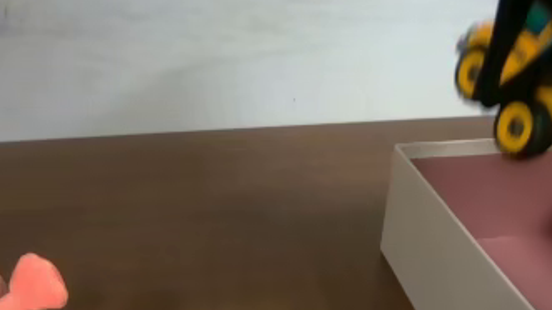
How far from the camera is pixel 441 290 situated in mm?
316

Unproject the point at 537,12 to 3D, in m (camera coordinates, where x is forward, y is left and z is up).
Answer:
(0.242, -0.117, 0.064)

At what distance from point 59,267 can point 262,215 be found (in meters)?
0.167

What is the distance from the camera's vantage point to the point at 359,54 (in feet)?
2.055

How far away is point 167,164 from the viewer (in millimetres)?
556

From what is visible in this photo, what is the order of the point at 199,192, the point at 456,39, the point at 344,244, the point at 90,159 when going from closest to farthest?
the point at 344,244, the point at 199,192, the point at 90,159, the point at 456,39

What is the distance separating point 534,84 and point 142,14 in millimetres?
422

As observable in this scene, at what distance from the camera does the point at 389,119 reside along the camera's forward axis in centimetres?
67.0

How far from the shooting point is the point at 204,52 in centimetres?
59.5

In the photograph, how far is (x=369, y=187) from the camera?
0.518 meters

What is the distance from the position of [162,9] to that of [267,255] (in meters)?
0.295

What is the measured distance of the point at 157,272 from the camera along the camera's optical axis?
398 millimetres

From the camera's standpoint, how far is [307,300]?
1.217 feet

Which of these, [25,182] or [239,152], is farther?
[239,152]

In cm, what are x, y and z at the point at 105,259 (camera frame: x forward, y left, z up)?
(41.2, 13.0, -8.0)

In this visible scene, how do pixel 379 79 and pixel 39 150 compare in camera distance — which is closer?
pixel 39 150

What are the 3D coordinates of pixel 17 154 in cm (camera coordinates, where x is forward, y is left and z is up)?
(57.0, 26.9, 0.0)

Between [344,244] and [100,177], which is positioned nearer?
[344,244]

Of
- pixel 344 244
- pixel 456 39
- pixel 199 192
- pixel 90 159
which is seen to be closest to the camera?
pixel 344 244

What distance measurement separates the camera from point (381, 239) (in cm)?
44.1

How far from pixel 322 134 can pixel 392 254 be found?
0.252m

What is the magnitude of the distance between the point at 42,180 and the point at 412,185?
35.5 cm

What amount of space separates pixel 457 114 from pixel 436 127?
1.97 inches
